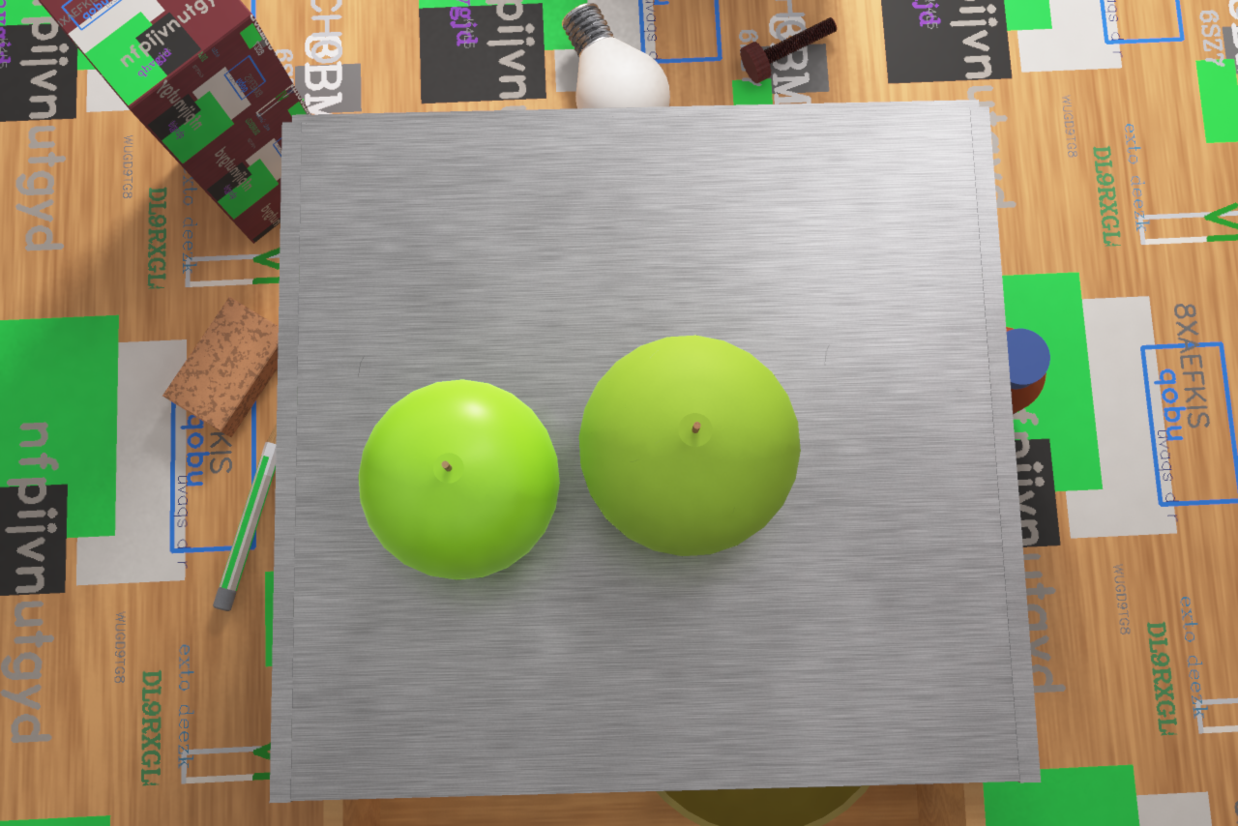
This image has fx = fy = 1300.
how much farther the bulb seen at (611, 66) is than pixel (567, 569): 243 mm
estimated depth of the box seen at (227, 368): 765 mm
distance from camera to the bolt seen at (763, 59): 800 mm
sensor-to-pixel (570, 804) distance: 620 mm
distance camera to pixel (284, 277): 540 mm
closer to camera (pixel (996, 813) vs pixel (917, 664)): pixel (917, 664)
